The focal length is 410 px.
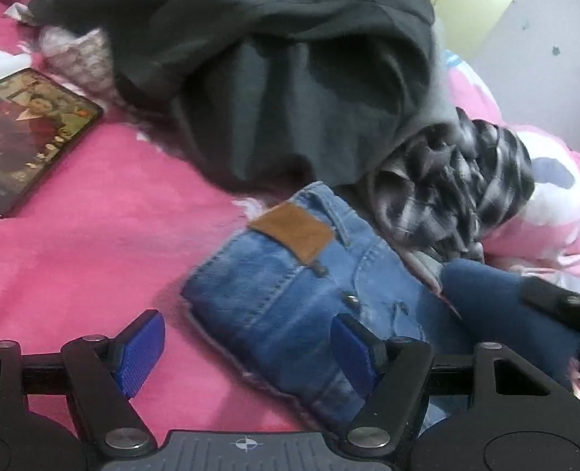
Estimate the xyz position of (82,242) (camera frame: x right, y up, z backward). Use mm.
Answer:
(-90, -3, -162)

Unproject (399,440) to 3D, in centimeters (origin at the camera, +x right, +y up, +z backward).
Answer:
(2.0, -3.5, -6.3)

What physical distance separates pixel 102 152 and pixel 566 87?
2.897 m

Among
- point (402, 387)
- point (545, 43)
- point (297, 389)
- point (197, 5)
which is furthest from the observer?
point (545, 43)

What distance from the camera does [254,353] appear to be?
0.164 metres

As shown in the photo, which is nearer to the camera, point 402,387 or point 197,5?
point 402,387

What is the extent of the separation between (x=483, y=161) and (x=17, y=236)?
1.777 feet

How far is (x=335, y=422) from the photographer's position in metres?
0.160

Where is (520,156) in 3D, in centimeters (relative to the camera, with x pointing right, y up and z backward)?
(34.2, 11.2, -52.8)

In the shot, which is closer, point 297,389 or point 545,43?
point 297,389

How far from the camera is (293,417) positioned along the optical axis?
6.52 inches

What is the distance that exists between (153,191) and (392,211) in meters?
0.245

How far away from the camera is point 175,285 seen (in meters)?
0.184

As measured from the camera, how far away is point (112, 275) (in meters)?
0.164

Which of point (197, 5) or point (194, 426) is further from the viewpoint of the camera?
point (197, 5)

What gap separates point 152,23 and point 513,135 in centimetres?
51.4

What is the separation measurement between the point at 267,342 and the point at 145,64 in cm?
21.7

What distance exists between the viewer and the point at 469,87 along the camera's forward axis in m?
0.776

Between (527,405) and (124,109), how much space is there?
1.059 feet

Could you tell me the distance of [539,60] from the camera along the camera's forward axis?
2.151m

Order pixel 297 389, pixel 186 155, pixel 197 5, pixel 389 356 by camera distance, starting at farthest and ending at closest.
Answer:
pixel 186 155 > pixel 197 5 > pixel 297 389 > pixel 389 356

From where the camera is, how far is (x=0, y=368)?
0.076 meters

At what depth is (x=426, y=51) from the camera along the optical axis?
0.345 meters
